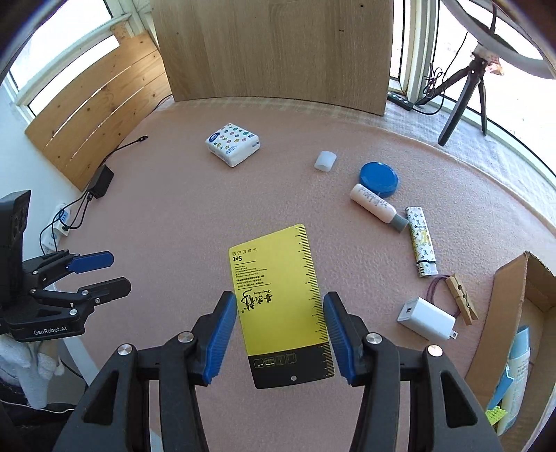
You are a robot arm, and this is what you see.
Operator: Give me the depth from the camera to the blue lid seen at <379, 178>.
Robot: I'd estimate 9.1 in.
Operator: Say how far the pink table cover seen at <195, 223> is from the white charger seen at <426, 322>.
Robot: That's roughly 10.9 in.
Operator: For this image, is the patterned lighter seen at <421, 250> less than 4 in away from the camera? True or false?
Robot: false
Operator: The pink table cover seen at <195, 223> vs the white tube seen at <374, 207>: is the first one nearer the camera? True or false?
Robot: false
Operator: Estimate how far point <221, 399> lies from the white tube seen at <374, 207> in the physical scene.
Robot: Around 10.1 in, point to point.
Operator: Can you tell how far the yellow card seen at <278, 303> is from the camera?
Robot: It's roughly 4.8 in from the lens.
